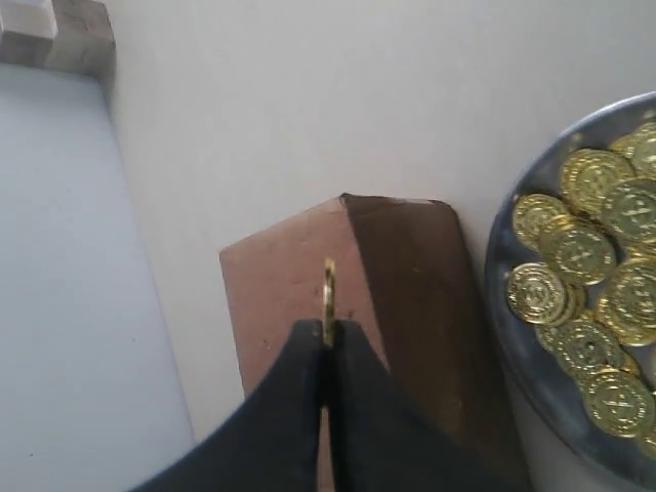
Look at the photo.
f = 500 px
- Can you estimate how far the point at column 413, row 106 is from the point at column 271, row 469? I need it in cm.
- around 33.5 centimeters
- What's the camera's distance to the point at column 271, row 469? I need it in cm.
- around 6.2 centimeters
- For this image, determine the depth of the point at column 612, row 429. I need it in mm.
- around 270 millimeters
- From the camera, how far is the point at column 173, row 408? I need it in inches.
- around 23.6 inches
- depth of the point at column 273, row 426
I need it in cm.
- around 7.3 centimeters
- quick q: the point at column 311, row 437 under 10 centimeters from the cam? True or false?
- true
